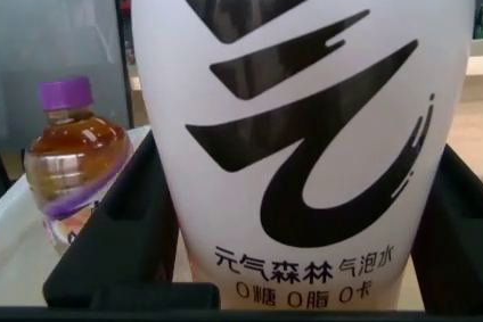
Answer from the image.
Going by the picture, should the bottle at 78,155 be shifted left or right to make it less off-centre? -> Right.
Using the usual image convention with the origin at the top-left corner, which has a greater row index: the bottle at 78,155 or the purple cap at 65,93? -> The bottle.
